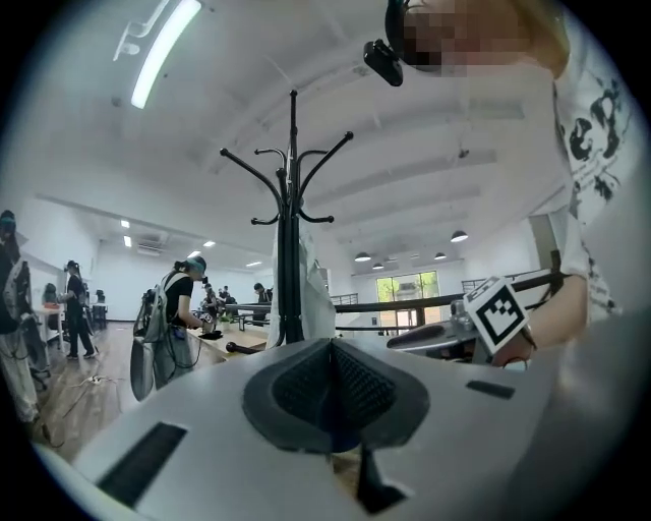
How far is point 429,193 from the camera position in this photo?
3.412 meters

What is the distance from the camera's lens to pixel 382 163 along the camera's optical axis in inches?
108.24

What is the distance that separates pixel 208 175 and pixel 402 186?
4270 millimetres

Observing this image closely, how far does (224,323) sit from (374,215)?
444.8 centimetres

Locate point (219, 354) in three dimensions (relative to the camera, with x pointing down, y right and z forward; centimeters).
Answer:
(72.6, -82.2, 91.7)

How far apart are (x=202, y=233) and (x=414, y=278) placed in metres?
6.768

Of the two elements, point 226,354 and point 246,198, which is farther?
point 246,198

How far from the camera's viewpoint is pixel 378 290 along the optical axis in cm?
589.7

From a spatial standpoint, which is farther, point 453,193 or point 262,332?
point 453,193

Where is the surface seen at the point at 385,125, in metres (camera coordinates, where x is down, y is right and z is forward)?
(-2.153, 0.927, 1.909)

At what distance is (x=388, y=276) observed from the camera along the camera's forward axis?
19.489 ft

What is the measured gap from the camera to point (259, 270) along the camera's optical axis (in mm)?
5654

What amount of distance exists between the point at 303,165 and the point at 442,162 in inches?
115.07

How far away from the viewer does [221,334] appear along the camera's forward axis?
130.2 cm

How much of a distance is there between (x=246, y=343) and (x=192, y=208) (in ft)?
8.197

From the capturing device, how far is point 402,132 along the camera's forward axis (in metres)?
1.989

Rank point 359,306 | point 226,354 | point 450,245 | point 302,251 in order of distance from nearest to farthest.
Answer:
point 302,251
point 226,354
point 359,306
point 450,245

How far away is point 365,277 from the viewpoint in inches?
240.92

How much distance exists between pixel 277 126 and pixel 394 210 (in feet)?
11.999

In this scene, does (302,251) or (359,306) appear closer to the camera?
(302,251)

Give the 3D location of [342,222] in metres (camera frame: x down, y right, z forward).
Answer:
(-1.205, 0.488, 4.844)

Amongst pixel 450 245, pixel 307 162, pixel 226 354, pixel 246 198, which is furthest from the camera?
pixel 450 245

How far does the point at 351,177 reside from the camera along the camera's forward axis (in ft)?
10.432
